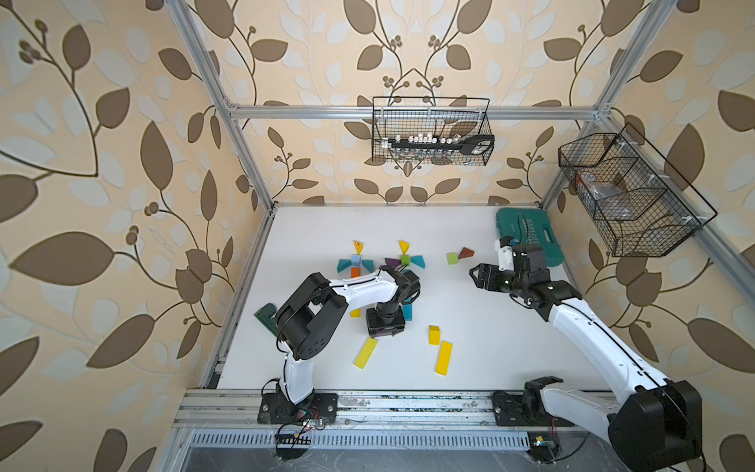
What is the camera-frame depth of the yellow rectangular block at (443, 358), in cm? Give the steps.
Edges: (439, 375), (447, 341)
Real span ~ 9.6 cm
Span in pixels = sqrt((447 - 439)**2 + (375 - 341)**2) = 35 px
Focal length ~ 290 px
Distance from the camera = focal length * real span / span in pixels = 290 * 9.6 / 35 = 79.5 cm
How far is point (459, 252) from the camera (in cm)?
104.5
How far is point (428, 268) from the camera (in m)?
1.037
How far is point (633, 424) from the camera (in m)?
0.406
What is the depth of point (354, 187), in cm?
119.6
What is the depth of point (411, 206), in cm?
125.4
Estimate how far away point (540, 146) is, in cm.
105.0
